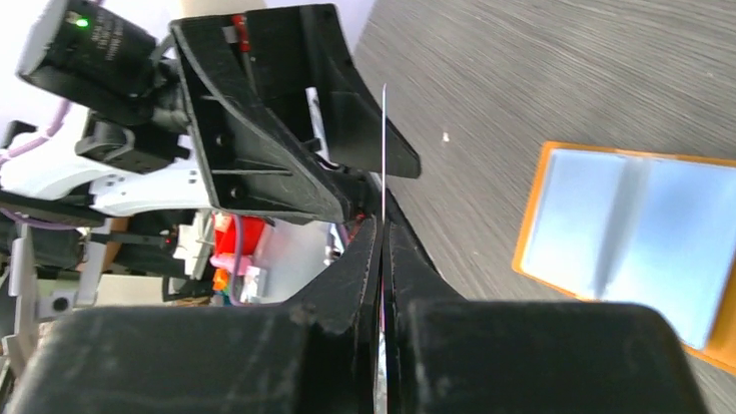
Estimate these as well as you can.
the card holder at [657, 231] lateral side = Right
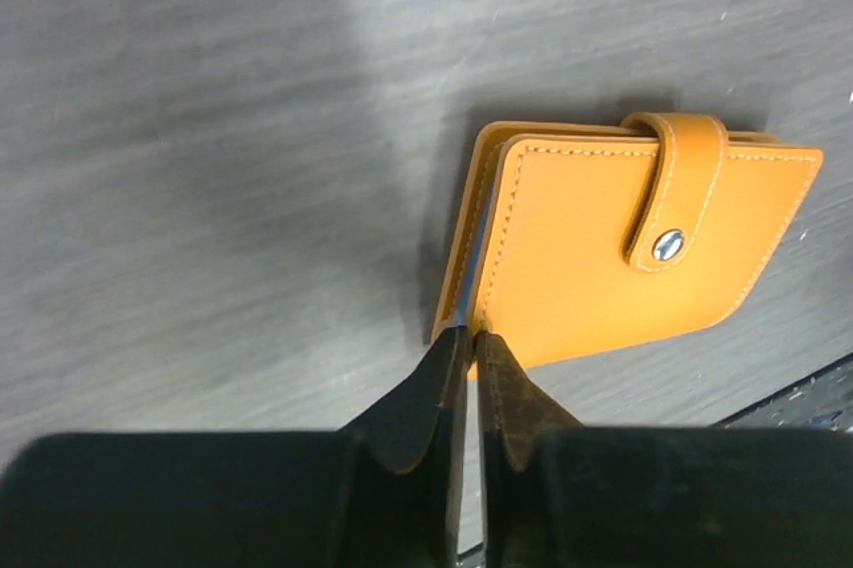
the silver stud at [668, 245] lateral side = Right
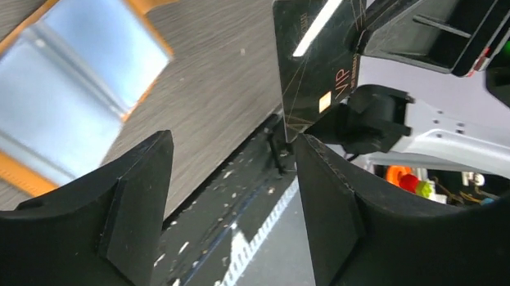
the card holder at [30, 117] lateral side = Left
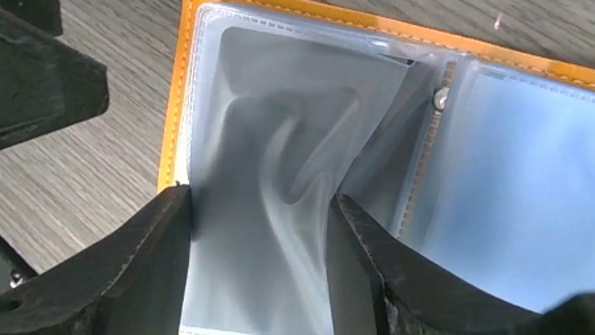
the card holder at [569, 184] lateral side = Right
